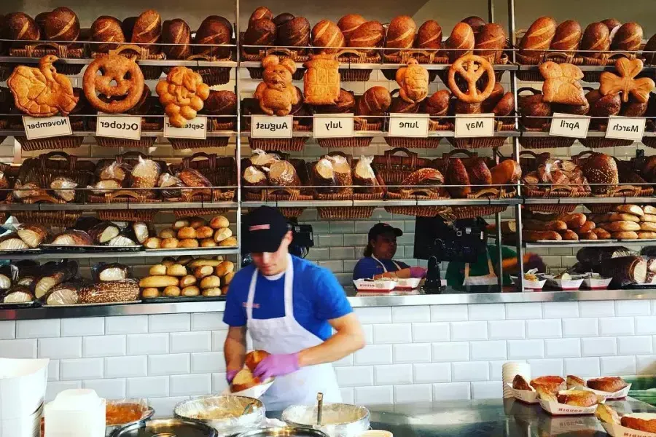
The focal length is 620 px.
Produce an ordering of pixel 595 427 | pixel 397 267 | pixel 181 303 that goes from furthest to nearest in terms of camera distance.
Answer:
pixel 397 267, pixel 181 303, pixel 595 427

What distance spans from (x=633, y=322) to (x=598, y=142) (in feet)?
3.89

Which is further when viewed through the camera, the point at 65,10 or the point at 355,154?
the point at 355,154

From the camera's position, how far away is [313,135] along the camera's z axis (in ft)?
12.2

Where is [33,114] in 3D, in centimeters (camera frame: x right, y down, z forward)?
(-166, -58, 349)

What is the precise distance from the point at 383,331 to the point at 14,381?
255cm

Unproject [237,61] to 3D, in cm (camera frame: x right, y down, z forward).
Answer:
(-54, -95, 373)

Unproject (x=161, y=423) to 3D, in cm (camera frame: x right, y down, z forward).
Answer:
(-50, 62, 186)

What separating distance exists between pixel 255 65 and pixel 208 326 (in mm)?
1578

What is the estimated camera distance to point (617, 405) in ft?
7.95

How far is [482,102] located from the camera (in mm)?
3959

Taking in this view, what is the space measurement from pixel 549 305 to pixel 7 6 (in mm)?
4252

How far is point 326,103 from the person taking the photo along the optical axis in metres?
3.72

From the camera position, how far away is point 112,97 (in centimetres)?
381

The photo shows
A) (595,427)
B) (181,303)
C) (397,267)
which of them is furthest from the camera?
(397,267)

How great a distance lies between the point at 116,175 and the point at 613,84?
10.3 feet

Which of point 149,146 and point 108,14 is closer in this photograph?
point 149,146

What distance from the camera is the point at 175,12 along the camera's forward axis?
4.70 meters

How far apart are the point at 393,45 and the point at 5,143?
2889 millimetres

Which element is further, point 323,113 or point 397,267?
point 397,267

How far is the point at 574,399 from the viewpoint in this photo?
2314 millimetres

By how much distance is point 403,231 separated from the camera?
5121 millimetres

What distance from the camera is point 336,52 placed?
3.80 metres
